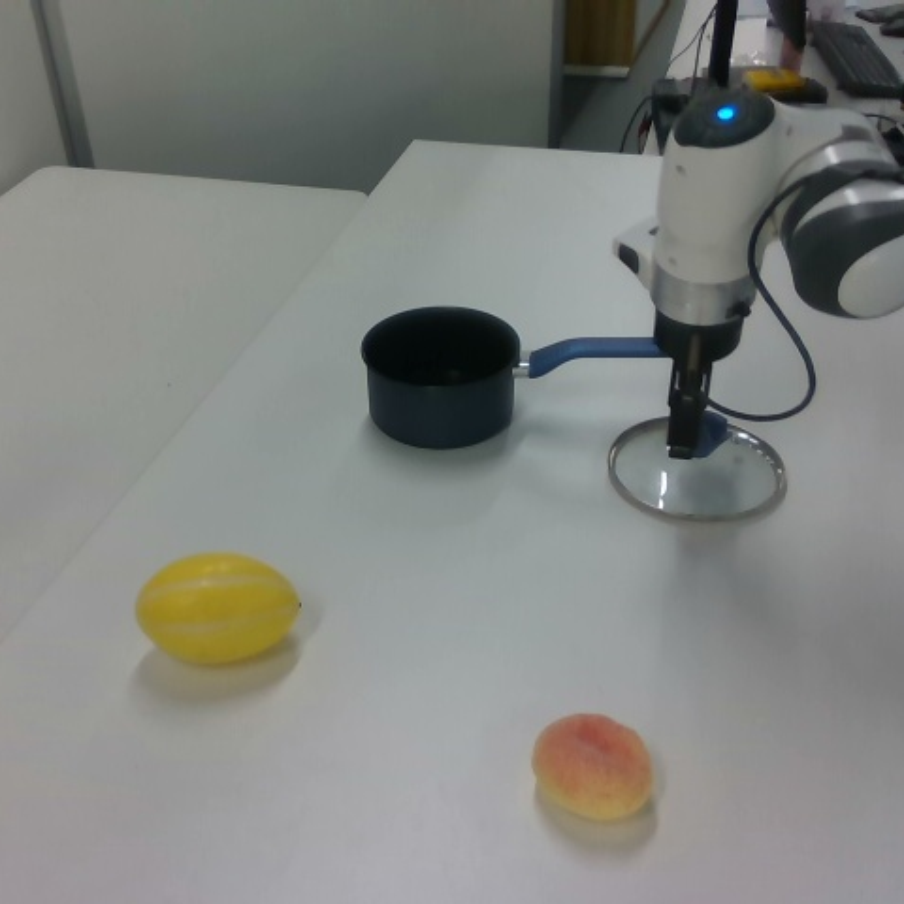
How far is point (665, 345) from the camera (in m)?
1.009
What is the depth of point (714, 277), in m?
0.918
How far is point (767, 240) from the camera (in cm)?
92.3
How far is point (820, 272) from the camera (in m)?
0.825
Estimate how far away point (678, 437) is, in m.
1.033
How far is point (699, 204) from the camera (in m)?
0.867
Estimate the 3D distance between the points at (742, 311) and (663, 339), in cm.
8.2
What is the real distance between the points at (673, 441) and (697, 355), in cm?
8.5
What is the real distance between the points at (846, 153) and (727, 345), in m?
0.198
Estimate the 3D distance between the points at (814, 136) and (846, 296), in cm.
12.7
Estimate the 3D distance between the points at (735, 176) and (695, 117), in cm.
5.5
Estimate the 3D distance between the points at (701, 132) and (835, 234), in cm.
12.2
